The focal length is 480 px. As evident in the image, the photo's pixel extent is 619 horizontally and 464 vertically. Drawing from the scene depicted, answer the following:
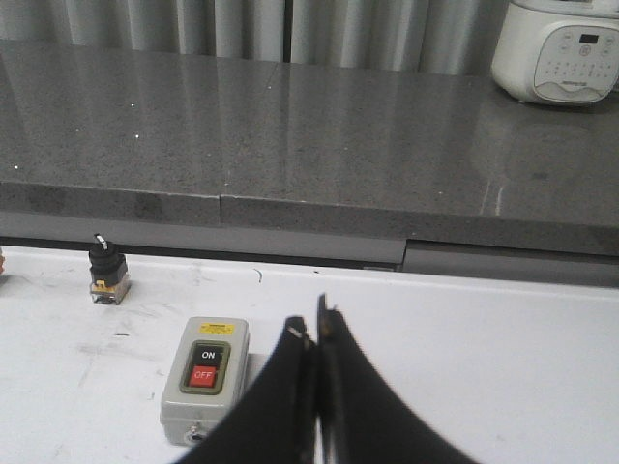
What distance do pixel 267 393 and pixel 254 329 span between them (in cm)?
42.9

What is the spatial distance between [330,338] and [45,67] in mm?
1005

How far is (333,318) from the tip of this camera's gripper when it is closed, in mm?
13

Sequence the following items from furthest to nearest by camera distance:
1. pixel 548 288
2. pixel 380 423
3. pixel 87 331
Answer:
pixel 548 288, pixel 87 331, pixel 380 423

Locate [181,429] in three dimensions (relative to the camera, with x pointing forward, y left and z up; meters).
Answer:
(0.370, 0.096, -0.161)

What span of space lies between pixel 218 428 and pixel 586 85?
3.115 ft

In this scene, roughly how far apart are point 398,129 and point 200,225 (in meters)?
0.359

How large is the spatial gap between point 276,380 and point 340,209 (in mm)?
460

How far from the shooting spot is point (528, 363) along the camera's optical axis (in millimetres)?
478

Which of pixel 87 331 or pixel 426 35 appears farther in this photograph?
pixel 426 35

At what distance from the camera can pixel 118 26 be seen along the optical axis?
3.568 ft

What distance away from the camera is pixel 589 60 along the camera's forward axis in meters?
0.811

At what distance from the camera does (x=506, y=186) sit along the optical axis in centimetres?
60.4

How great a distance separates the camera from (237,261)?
0.603 metres

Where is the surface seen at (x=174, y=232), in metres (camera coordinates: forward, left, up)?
(0.578, 0.160, -0.014)

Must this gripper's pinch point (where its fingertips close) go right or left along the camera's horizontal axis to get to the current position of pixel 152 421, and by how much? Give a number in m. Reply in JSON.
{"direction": "left", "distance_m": 0.131}

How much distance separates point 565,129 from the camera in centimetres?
79.6

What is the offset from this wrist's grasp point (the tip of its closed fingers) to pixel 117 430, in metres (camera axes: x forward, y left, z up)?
(0.274, 0.157, -0.139)

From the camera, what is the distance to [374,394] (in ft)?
0.254

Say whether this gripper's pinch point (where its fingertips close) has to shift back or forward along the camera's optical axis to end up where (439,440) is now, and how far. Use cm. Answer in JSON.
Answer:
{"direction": "back", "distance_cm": 5.0}

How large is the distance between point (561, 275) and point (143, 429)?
0.500 m

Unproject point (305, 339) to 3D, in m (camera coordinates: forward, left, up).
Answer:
(0.096, 0.000, -0.024)

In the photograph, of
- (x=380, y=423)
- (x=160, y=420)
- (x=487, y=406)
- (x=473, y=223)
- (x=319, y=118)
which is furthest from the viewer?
(x=319, y=118)

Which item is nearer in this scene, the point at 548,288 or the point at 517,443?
the point at 517,443

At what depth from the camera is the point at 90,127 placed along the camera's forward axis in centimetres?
68.1

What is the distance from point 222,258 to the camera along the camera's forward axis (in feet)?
1.982
